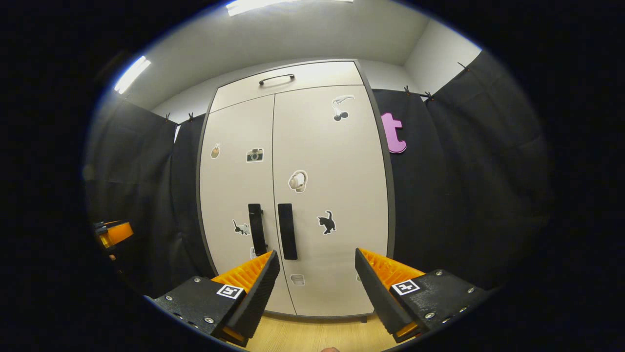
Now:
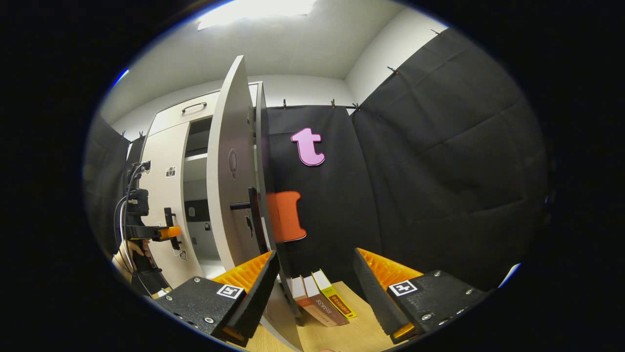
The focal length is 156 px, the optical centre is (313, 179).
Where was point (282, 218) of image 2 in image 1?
hidden
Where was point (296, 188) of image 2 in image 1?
hidden
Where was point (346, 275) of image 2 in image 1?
hidden
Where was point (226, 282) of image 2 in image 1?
on the gripper
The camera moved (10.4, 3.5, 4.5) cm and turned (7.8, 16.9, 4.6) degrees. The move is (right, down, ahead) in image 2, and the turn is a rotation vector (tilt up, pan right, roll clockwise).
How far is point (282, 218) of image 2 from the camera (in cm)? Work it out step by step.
In image 1: hidden, so can't triangulate
Depth by eye: about 78.6 cm
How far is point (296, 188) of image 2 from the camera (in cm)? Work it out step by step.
In image 1: hidden, so can't triangulate
Depth by eye: about 88.8 cm
